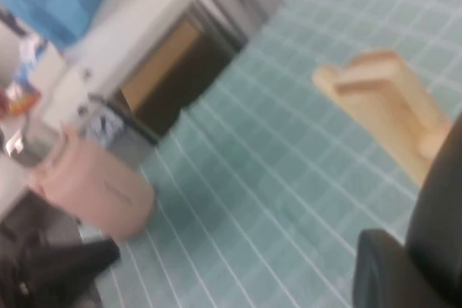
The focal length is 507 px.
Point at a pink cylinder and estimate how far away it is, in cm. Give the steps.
Location: (93, 186)
Endpoints: (48, 156), (146, 222)
Apparent span = √((146 - 48)² + (222 - 156)²) = 118 px
True span ≈ 18.2 cm
Distance from the camera = focal length × true span / apparent span = 507 × 18.2 / 118 = 78.2 cm
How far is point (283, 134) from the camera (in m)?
0.719
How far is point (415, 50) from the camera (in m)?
0.645
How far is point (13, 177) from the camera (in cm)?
121.6
